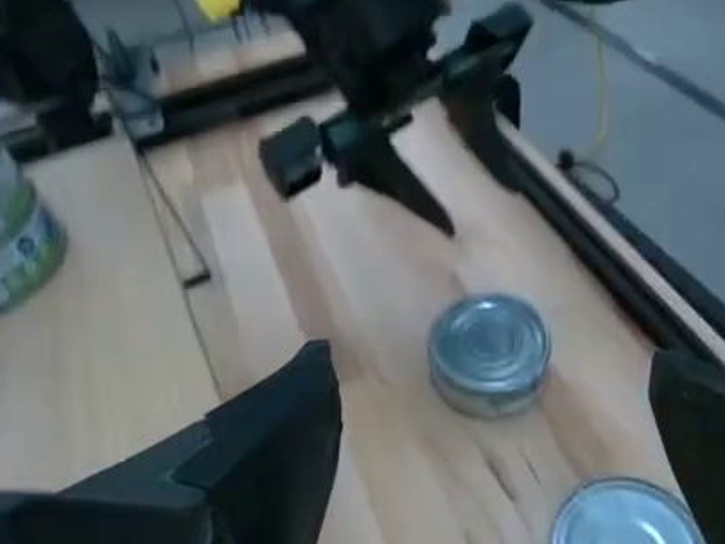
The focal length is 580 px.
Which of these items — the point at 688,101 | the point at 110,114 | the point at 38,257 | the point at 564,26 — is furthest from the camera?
the point at 564,26

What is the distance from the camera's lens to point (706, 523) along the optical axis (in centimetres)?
8.1

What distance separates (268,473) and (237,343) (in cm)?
40.5

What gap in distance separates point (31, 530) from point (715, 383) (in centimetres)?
8.4

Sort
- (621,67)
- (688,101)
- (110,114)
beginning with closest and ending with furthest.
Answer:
(110,114)
(688,101)
(621,67)

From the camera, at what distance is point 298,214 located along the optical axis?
559mm

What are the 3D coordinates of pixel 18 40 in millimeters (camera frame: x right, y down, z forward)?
(-300, -205, 561)

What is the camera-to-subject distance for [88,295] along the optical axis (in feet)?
1.05

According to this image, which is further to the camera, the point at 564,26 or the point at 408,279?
the point at 564,26

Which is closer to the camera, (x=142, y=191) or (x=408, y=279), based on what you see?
(x=142, y=191)

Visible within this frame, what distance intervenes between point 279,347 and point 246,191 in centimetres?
20.1

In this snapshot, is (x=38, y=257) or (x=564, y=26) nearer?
(x=38, y=257)

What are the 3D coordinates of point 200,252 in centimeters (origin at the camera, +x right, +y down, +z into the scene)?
(-14.2, -1.8, 54.8)

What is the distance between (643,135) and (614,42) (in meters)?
0.65

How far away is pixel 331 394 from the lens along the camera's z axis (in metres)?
0.09

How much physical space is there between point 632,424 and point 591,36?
239.6cm

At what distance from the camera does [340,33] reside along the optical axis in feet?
1.06

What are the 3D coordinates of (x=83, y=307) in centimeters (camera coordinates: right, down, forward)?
(-13.9, 1.8, 31.5)

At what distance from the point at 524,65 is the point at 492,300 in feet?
6.97

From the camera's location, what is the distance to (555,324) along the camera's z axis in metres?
0.42

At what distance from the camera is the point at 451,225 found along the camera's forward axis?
34.2cm

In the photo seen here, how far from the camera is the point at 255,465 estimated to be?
0.07 m

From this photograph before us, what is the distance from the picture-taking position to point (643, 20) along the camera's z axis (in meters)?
2.36
